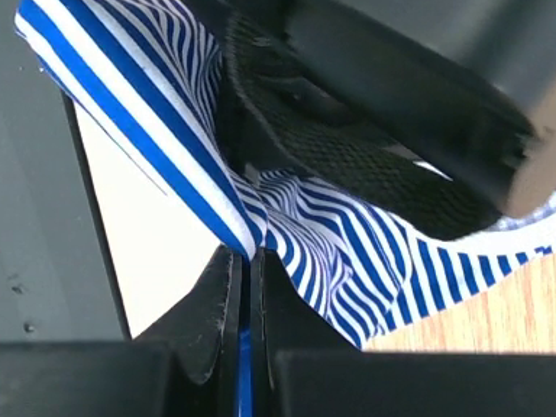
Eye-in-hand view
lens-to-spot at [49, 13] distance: 12 centimetres
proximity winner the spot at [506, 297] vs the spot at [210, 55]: The spot at [210, 55]
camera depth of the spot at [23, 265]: 34 centimetres
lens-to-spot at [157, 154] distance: 13 centimetres
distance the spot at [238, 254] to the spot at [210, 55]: 6 centimetres
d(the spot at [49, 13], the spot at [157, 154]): 4 centimetres
